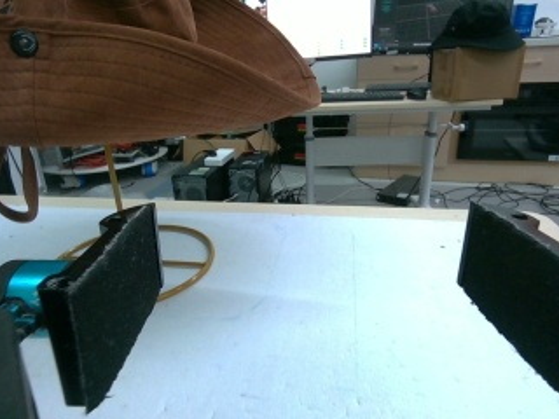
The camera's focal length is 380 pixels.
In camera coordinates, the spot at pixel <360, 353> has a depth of 24.5 cm.
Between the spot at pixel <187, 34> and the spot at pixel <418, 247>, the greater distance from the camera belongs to the spot at pixel <418, 247>.
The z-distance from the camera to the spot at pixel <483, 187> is 253.7 cm.
